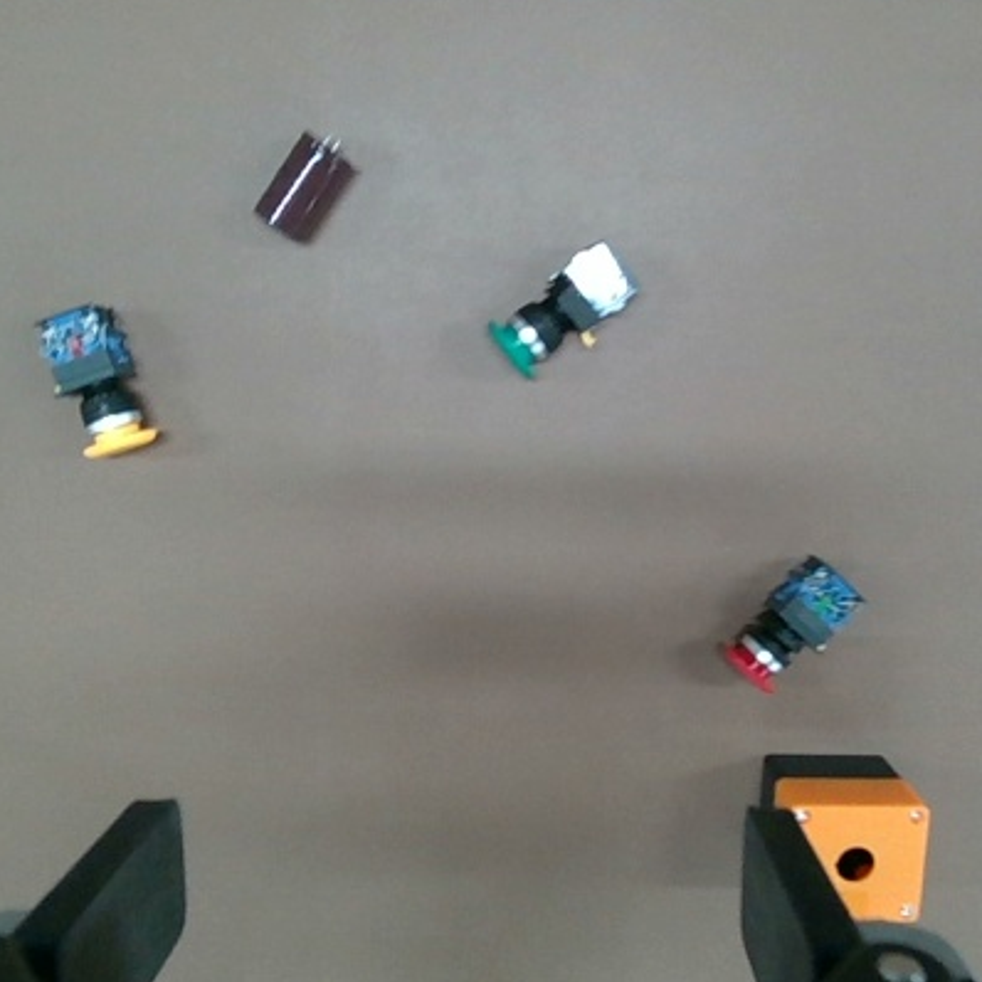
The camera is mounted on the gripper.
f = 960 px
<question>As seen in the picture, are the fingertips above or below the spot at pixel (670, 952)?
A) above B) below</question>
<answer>A) above</answer>
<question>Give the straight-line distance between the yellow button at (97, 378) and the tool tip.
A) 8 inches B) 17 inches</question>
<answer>B) 17 inches</answer>
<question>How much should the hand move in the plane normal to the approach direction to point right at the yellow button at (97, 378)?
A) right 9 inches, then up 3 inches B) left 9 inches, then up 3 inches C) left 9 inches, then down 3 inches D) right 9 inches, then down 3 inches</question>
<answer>B) left 9 inches, then up 3 inches</answer>
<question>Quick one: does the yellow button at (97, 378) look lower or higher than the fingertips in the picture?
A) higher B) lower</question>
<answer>A) higher</answer>
